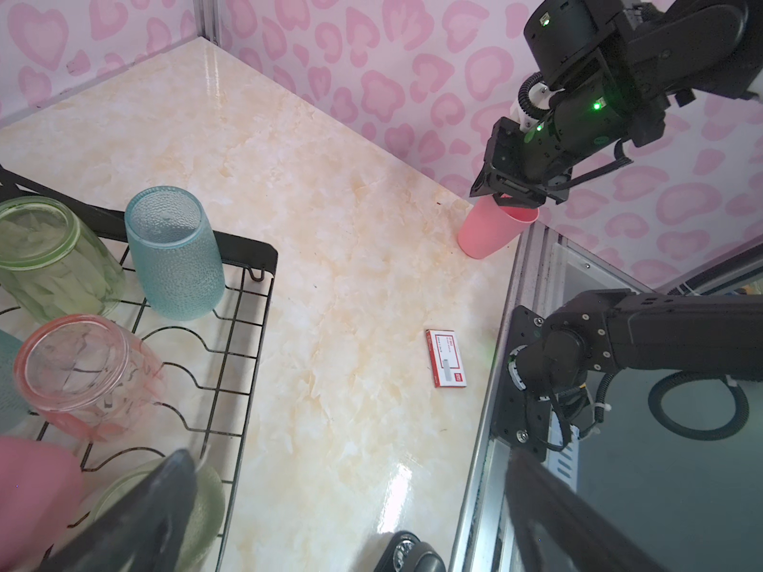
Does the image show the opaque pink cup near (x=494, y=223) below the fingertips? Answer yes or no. No
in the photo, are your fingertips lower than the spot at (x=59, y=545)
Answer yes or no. No
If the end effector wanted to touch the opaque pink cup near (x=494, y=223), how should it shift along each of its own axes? Right: 8.3 inches, then down: 1.8 inches, then forward: 15.2 inches
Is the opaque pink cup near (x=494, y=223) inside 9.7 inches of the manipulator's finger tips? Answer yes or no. No
